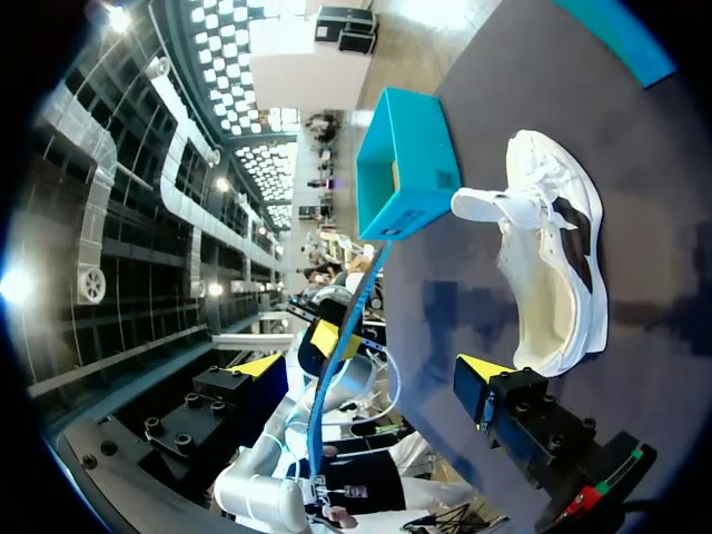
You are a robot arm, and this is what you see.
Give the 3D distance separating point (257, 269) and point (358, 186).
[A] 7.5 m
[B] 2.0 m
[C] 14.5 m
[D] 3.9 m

A

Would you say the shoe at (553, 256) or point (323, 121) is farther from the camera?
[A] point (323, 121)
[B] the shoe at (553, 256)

A

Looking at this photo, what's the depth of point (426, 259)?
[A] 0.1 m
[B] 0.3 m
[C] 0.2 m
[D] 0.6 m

D

